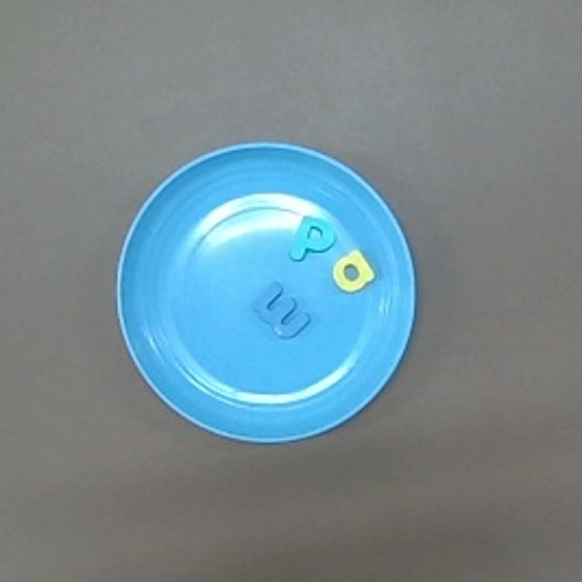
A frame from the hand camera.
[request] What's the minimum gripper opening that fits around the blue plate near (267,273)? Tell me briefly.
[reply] About 197 mm, judging by the image.
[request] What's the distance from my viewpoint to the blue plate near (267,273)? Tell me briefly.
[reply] Maybe 575 mm.
